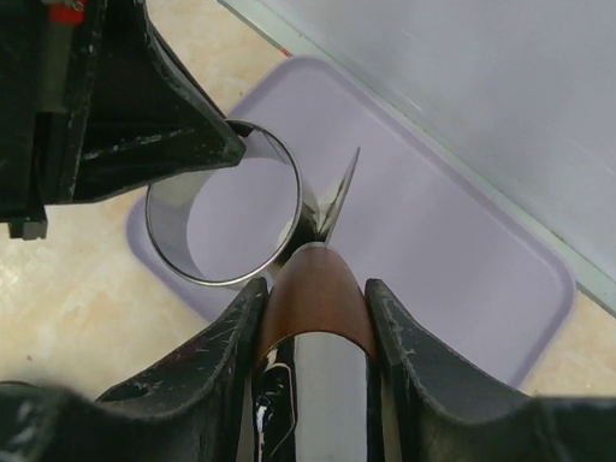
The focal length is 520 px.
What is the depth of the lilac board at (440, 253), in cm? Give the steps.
Physical size: about 30.9 cm
Endpoints: (251, 91), (546, 344)
Apparent size = sqrt((546 - 251)^2 + (344 - 91)^2) = 389 px
Distance from the camera = focal length * physical size / apparent size = 520 * 30.9 / 389 = 41.3 cm
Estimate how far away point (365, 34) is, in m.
0.419
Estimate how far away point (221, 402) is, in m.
0.070
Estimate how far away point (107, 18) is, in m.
0.137
